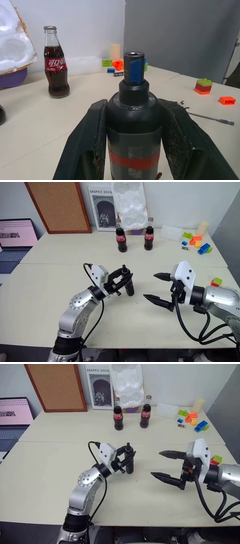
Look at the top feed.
How far from the camera would you say the point at column 21, row 29 is? Round it.
0.47 m
Which object has the greater depth, the point at column 200, row 90 or the point at column 103, row 121?
the point at column 200, row 90
Tell me how far into the scene the point at column 139, row 125 sits, measured from the camera. Round it.
0.07 m
is the point at column 21, row 41 nearer to camera compared to the point at column 104, row 112
no
I need the actual distance from the point at column 21, row 29 to the point at column 103, row 121, not the on-screen one. Round it.
0.54 m
Give me the direct distance from the point at column 139, row 125 to the point at column 104, row 112. Round it.
0.02 m
how about the point at column 128, row 122, is it farther than 0.041 m from the camera
yes
